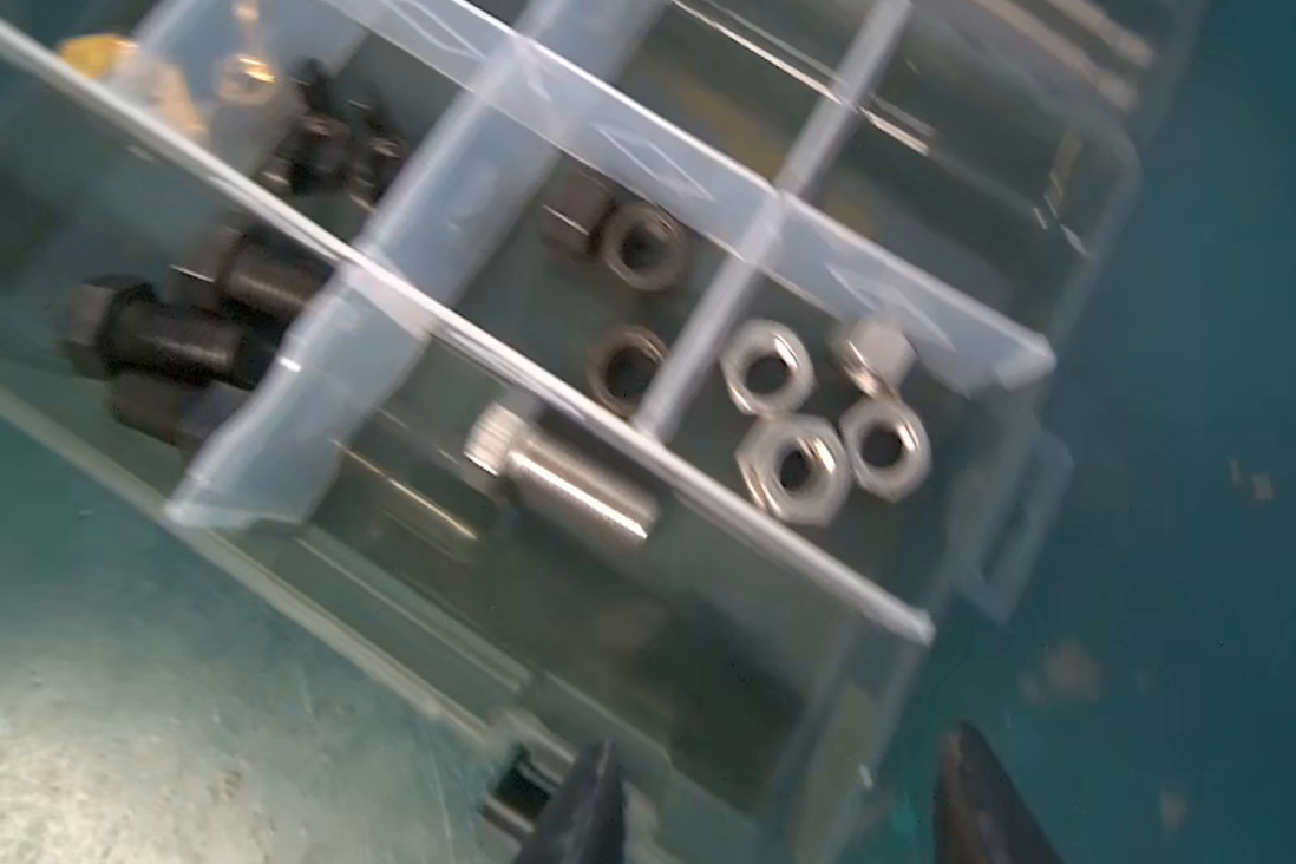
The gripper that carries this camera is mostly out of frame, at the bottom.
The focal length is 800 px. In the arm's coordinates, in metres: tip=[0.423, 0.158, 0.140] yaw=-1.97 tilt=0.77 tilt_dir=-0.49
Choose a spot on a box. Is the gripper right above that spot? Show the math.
Box: at (473, 643)
Spot straight below the gripper: (722, 713)
Offset right in the picture: about -0.066 m
Offset up in the picture: about 0.015 m
Picture right, in the arm's axes = (cos(yaw), sin(yaw)) = (cos(-1.97), sin(-1.97)) = (-0.389, -0.921)
Picture up, in the arm's axes = (-sin(yaw), cos(yaw)) = (0.921, -0.389)
Move = offset right * picture right + offset up * picture up = -0.066 * (-0.389, -0.921) + 0.015 * (0.921, -0.389) = (0.039, 0.055) m
Goal = tip + move = (0.423, 0.158) + (0.039, 0.055) = (0.462, 0.213) m
Length of the move = sqrt(0.039^2 + 0.055^2) = 0.067 m
Lined up (within 0.02 m)? 0.067 >= 0.02, so no
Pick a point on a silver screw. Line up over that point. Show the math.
Silver screw: at (560, 476)
Spot straight below the gripper: (722, 713)
Offset right in the picture: about -0.045 m
Offset up in the picture: about 0.056 m
Picture right, in the arm's axes = (cos(yaw), sin(yaw)) = (cos(-1.97), sin(-1.97)) = (-0.389, -0.921)
Picture up, in the arm's axes = (-sin(yaw), cos(yaw)) = (0.921, -0.389)
Move = offset right * picture right + offset up * picture up = -0.045 * (-0.389, -0.921) + 0.056 * (0.921, -0.389) = (0.069, 0.020) m
Goal = tip + move = (0.423, 0.158) + (0.069, 0.020) = (0.492, 0.178) m
Length of the move = sqrt(0.069^2 + 0.020^2) = 0.072 m
Lined up before moving (within 0.02 m)? 0.072 >= 0.02, so no
